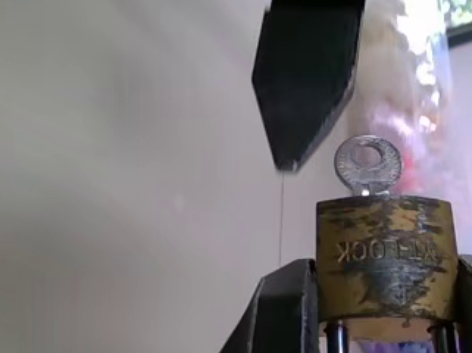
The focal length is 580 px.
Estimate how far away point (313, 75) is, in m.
0.151
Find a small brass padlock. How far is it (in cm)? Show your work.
Position in the image: (387, 249)
Opposite edges: (320, 293), (454, 290)
Size in the image = sqrt((454 - 320)^2 + (293 - 290)^2) = 134 px
Real size ≈ 2.1 cm
Depth = focal length * real size / size in the image = 580 * 2.1 / 134 = 9.1 cm
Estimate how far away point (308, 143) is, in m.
0.148
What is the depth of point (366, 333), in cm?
9.5
